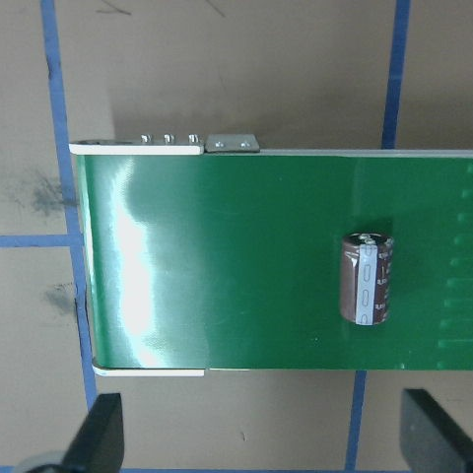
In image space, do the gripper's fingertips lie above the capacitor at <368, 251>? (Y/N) N
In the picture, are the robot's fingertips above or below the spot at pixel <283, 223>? Below
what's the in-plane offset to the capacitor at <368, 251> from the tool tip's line Right by 0.075 m / up by 0.037 m
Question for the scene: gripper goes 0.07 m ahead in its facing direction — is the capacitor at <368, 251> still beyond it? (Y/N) Y
